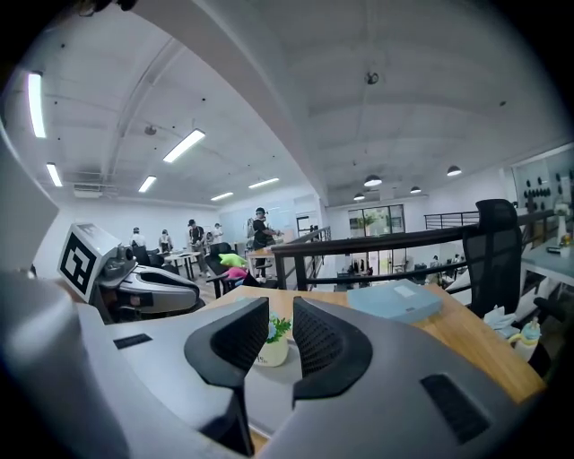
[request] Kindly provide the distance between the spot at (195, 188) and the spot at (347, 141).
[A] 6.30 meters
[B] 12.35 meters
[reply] A
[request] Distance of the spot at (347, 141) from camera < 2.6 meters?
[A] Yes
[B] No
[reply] B
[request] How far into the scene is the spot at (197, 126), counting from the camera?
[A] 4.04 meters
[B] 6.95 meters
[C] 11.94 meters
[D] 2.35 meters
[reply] D
